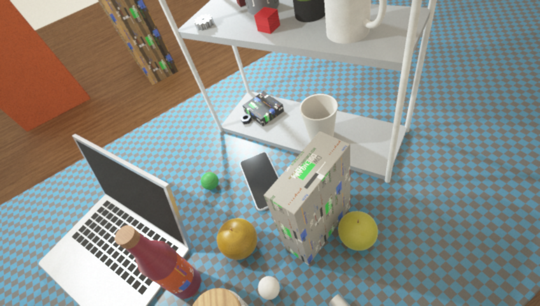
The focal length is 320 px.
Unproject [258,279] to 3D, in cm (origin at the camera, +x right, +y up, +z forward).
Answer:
(-2.3, -24.5, 61.3)

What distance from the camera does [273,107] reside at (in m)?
0.848

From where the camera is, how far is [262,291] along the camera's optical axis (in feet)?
1.851

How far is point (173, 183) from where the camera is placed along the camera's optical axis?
805 millimetres

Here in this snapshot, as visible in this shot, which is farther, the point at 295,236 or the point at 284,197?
the point at 295,236

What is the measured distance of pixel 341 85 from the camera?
912 millimetres

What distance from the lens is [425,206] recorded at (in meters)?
0.639

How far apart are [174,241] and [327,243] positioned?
32.9 centimetres

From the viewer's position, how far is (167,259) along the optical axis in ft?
1.704

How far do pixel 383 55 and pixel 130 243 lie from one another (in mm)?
469

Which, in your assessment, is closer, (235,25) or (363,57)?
(363,57)

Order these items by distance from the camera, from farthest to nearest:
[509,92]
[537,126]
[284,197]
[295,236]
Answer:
1. [509,92]
2. [537,126]
3. [295,236]
4. [284,197]

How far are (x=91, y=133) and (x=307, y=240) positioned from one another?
2.310 m

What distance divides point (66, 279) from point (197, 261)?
0.952 feet

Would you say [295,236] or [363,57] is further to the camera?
[295,236]

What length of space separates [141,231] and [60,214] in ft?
0.873

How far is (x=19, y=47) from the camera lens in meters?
2.184

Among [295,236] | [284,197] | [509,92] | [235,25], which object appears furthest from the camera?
[509,92]

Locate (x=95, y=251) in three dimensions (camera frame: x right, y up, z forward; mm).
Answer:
(-391, -221, 709)

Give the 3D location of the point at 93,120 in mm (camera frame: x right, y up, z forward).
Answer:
(-1376, 255, 2458)

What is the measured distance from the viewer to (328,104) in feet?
2.441

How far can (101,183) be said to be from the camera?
0.768 metres

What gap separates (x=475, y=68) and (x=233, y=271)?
2.659 ft
